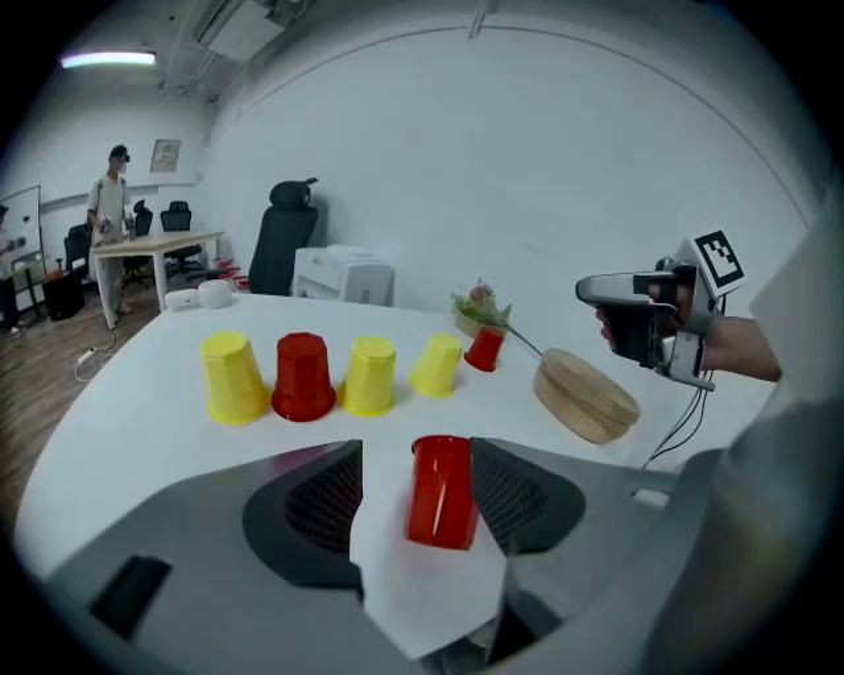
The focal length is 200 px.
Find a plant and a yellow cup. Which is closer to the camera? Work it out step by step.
Plant: at (479, 306), depth ≈ 54.2 cm
Yellow cup: at (364, 392), depth ≈ 20.9 cm
Compare the depths: 20.9 < 54.2
Answer: yellow cup
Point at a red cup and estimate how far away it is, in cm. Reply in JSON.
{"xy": [303, 397], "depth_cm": 17.8}
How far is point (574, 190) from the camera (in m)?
0.488
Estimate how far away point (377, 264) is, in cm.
74.9
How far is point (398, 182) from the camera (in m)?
0.731
